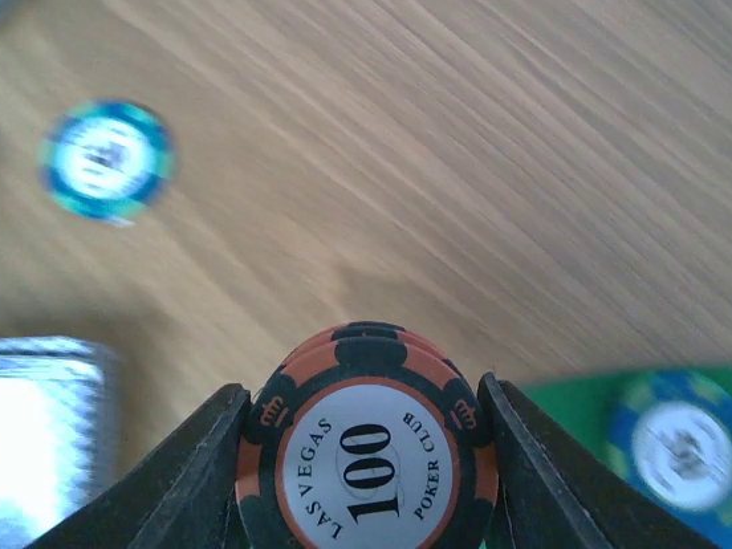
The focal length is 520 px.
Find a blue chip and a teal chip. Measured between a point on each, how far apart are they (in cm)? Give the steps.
Blue chip: pixel (684, 446), depth ≈ 14.0 cm
Teal chip: pixel (106, 157), depth ≈ 16.7 cm
Gap across the image ≈ 19.0 cm
Depth gap = 16.7 − 14.0 = 2.7 cm
Total distance = √(gap across the image² + depth gap²) = √(19.0² + 2.7²) = 19.2 cm
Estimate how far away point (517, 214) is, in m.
0.166
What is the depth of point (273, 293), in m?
0.161
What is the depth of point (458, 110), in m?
0.173
